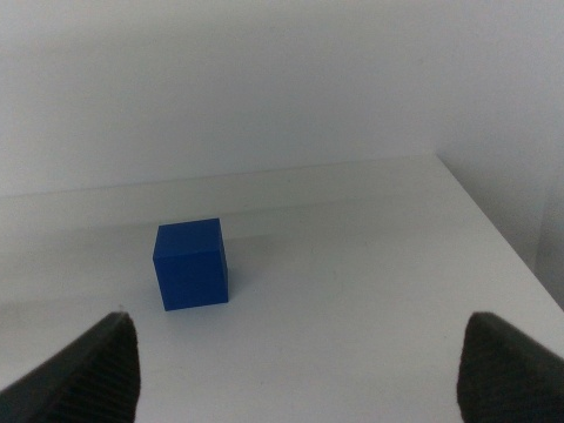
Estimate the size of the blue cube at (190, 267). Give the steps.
Physical size ≈ 6.8 cm
Endpoints: (184, 222), (196, 305)
Size in pixels = √((196 − 184)² + (305 − 222)²) = 84 px
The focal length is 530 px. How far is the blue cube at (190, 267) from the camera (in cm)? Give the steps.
Distance from the camera = focal length × physical size ÷ size in pixels = 530 × 6.8 ÷ 84 = 42.9 cm
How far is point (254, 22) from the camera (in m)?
0.559
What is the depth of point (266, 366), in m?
0.357
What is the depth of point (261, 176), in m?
0.635
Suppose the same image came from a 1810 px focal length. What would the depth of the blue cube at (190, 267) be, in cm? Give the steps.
Distance from the camera = focal length × physical size ÷ size in pixels = 1810 × 6.8 ÷ 84 = 146.5 cm
